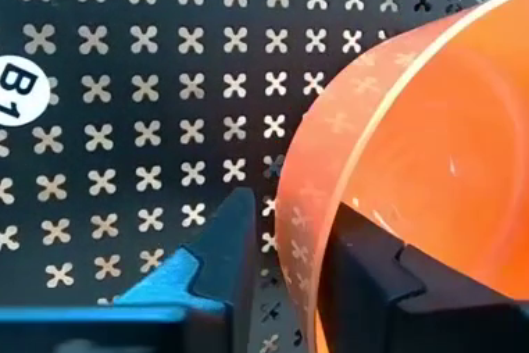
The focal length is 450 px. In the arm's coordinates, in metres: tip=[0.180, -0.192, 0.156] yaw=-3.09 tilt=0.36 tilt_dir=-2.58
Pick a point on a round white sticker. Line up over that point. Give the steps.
Round white sticker: pixel (7, 89)
Spot straight below the gripper: (289, 212)
Offset right in the image ≈ -0.062 m
Offset up in the image ≈ 0.029 m
Image right, in the arm's axes = (cos(yaw), sin(yaw)) = (cos(-3.09), sin(-3.09)) = (-0.999, -0.052)
Image up, in the arm's axes = (-sin(yaw), cos(yaw)) = (0.052, -0.999)
Move = offset right × image right + offset up × image up = -0.062 × (-0.999, -0.052) + 0.029 × (0.052, -0.999) = (0.063, -0.026) m
Target = tip + move = (0.180, -0.192) + (0.063, -0.026) = (0.243, -0.218) m
Distance to move = √(0.063² + (-0.026)²) = 0.068 m
Lined up before the move (within 0.02 m)? 0.068 ≥ 0.02, so no
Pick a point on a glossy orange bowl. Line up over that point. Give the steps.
Glossy orange bowl: pixel (482, 178)
Spot straight below the gripper: (289, 212)
Offset right in the image ≈ 0.072 m
Offset up in the image ≈ -0.002 m
Image right, in the arm's axes = (cos(yaw), sin(yaw)) = (cos(-3.09), sin(-3.09)) = (-0.999, -0.052)
Image up, in the arm's axes = (-sin(yaw), cos(yaw)) = (0.052, -0.999)
Move = offset right × image right + offset up × image up = 0.072 × (-0.999, -0.052) + (-0.002) × (0.052, -0.999) = (-0.072, -0.002) m
Target = tip + move = (0.180, -0.192) + (-0.072, -0.002) = (0.108, -0.194) m
Distance to move = √((-0.072)² + (-0.002)²) = 0.072 m
Lined up before the move (within 0.02 m)? 0.072 ≥ 0.02, so no
